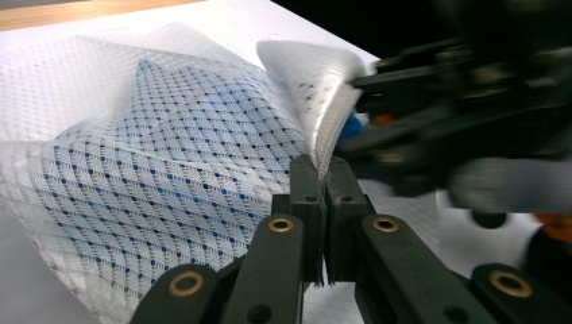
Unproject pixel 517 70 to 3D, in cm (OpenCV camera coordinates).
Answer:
(8.8, -3.5, 11.1)

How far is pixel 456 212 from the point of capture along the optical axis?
0.22 metres

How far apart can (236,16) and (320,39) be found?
4.71 inches

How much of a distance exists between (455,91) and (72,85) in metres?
0.28

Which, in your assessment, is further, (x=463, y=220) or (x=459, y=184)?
(x=463, y=220)

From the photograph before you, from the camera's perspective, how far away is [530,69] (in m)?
0.11

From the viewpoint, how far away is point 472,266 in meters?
0.19

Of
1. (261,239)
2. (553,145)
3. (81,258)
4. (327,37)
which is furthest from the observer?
(327,37)

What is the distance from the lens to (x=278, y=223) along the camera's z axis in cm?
7.4

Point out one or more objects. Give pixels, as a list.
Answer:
- mesh bag [167,168]

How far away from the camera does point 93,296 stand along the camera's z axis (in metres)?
0.13

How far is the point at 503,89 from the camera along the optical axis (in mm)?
116

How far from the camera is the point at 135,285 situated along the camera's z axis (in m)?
0.13

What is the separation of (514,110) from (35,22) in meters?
0.45

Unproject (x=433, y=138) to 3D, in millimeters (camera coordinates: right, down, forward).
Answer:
(57, -9, 113)

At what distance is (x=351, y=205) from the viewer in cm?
7.7

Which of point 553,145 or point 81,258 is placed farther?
point 81,258

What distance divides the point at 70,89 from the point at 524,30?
299mm
